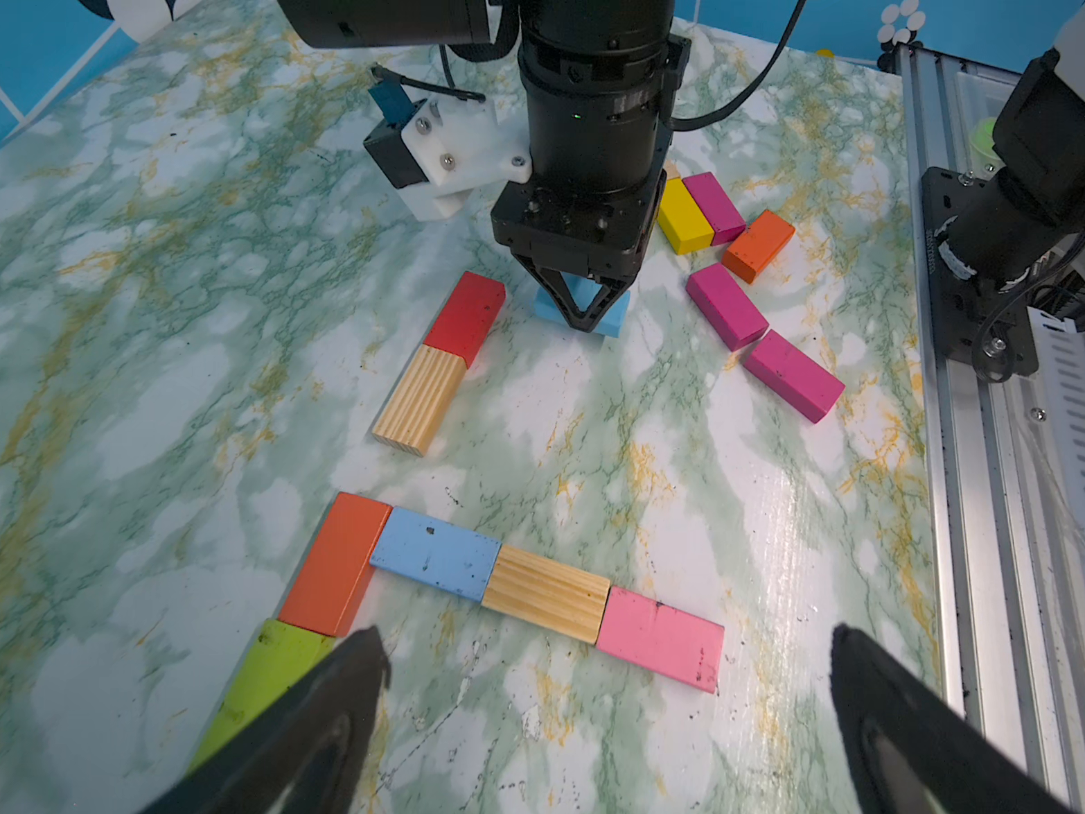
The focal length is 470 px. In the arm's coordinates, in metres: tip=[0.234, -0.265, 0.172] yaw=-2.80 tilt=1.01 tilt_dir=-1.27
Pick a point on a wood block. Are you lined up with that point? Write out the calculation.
Wood block: pixel (420, 399)
Going straight down, the gripper lands at: (573, 672)
Gap right in the image ≈ -0.094 m
Gap up in the image ≈ 0.130 m
Image right, in the arm's axes = (cos(yaw), sin(yaw)) = (cos(-2.80), sin(-2.80)) = (-0.942, -0.335)
Image up, in the arm's axes = (-sin(yaw), cos(yaw)) = (0.335, -0.942)
Move = gap right × image right + gap up × image up = -0.094 × (-0.942, -0.335) + 0.130 × (0.335, -0.942) = (0.132, -0.091) m
New position = tip + move = (0.234, -0.265) + (0.132, -0.091) = (0.366, -0.356) m
Length of the move = √(0.132² + (-0.091)²) = 0.160 m
Lined up (within 0.02 m)? 0.160 ≥ 0.02, so no
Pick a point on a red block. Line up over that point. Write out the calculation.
Red block: pixel (464, 316)
Going straight down, the gripper lands at: (573, 672)
Gap right in the image ≈ -0.076 m
Gap up in the image ≈ 0.188 m
Image right, in the arm's axes = (cos(yaw), sin(yaw)) = (cos(-2.80), sin(-2.80)) = (-0.942, -0.335)
Image up, in the arm's axes = (-sin(yaw), cos(yaw)) = (0.335, -0.942)
Move = gap right × image right + gap up × image up = -0.076 × (-0.942, -0.335) + 0.188 × (0.335, -0.942) = (0.135, -0.152) m
New position = tip + move = (0.234, -0.265) + (0.135, -0.152) = (0.369, -0.417) m
Length of the move = √(0.135² + (-0.152)²) = 0.203 m
Already lined up (within 0.02 m)? 0.203 ≥ 0.02, so no
